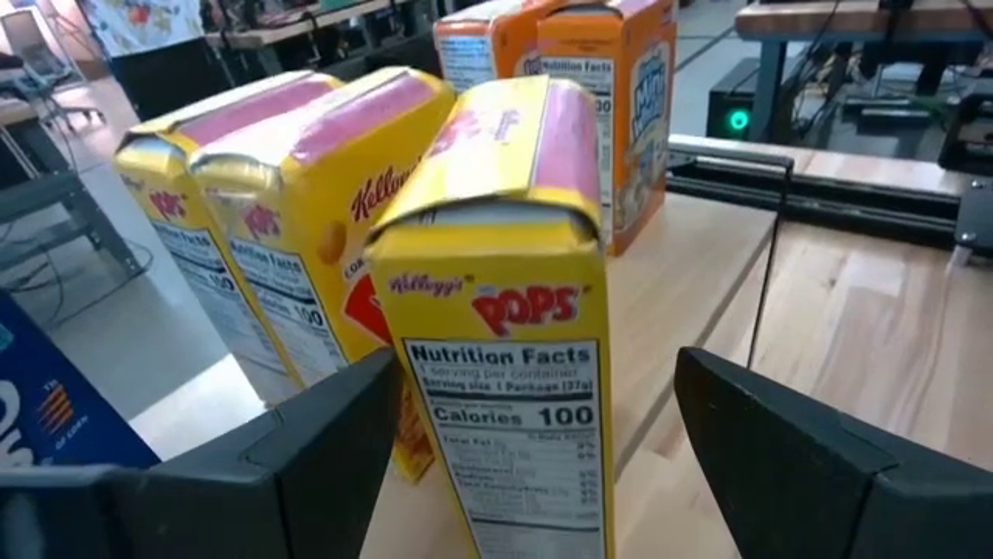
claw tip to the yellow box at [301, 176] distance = 74 mm.
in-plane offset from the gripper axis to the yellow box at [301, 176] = Left: 58 mm, then up: 38 mm.
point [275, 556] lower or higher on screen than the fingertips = Lower.
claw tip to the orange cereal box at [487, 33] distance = 193 mm.
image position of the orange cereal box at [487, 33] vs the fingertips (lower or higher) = Higher.
